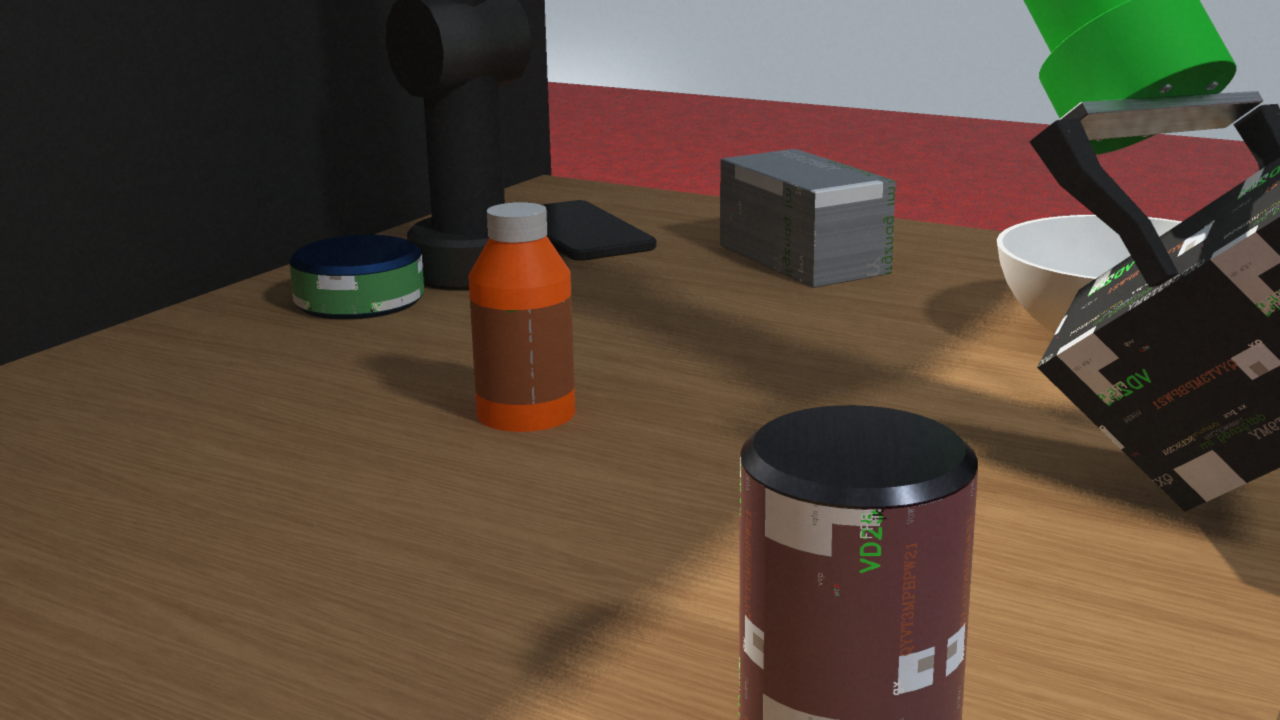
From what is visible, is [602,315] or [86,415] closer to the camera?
[86,415]

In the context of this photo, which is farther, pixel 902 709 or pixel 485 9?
pixel 485 9

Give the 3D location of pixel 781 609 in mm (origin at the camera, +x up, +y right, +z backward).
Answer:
(-77, 43, -457)

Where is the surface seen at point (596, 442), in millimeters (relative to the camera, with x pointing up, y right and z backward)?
(-42, -22, -752)

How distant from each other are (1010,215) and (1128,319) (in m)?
3.715

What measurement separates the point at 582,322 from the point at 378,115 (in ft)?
0.978

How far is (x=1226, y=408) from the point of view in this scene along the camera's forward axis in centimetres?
61.3

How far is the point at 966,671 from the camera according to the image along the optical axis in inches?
21.47

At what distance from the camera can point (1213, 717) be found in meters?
0.515

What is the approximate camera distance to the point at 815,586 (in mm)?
447

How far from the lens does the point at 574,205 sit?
1183 mm

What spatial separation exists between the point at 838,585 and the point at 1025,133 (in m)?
5.083

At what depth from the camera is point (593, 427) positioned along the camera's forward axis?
77.1cm

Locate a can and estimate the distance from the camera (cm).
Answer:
(854, 566), 44.1 cm

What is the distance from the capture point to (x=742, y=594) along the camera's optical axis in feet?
1.571

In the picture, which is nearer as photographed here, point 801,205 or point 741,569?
point 741,569

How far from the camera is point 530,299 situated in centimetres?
74.4

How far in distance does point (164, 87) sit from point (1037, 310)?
1.831ft
